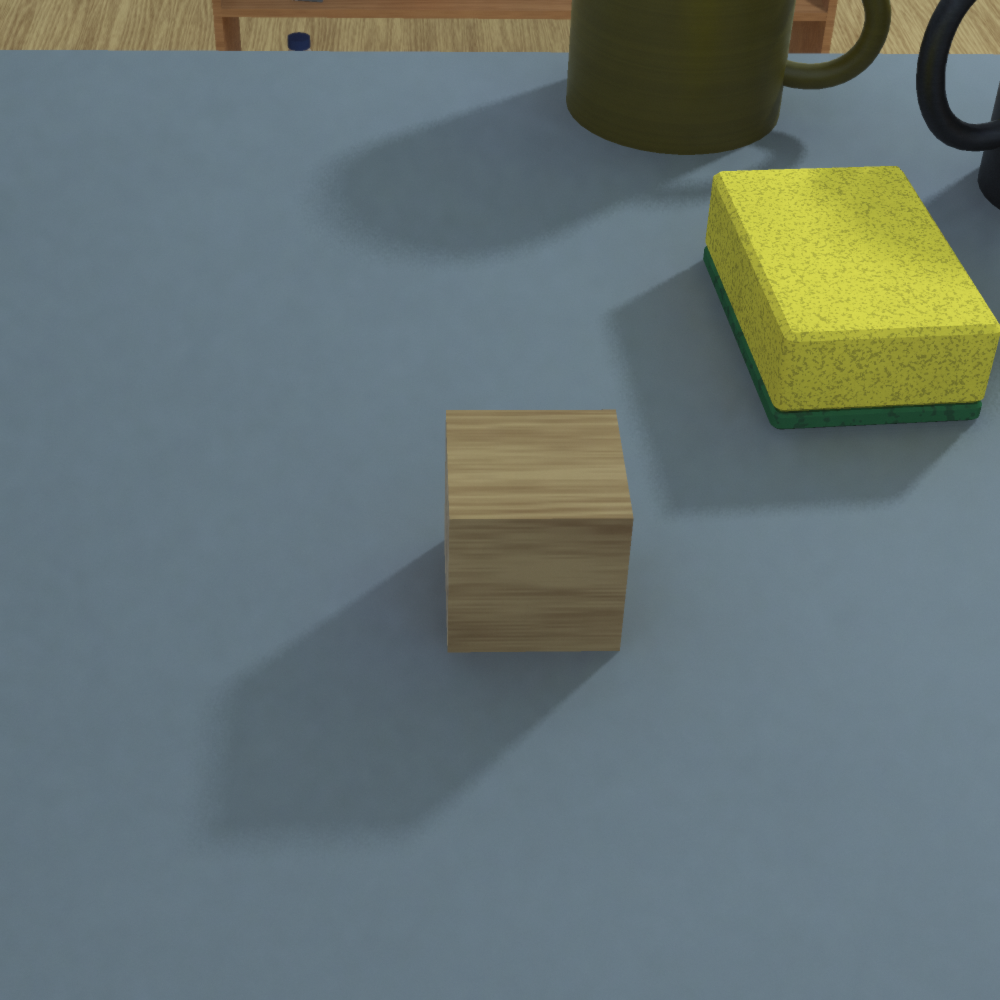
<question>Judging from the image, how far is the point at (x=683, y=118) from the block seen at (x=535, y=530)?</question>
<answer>Roughly 28.2 cm.</answer>
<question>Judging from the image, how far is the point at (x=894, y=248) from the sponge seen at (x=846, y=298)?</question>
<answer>Roughly 3.6 cm.</answer>
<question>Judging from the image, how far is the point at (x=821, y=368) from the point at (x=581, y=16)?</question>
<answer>Roughly 21.4 cm.</answer>
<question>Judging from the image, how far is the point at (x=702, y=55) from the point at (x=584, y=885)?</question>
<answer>Roughly 35.5 cm.</answer>
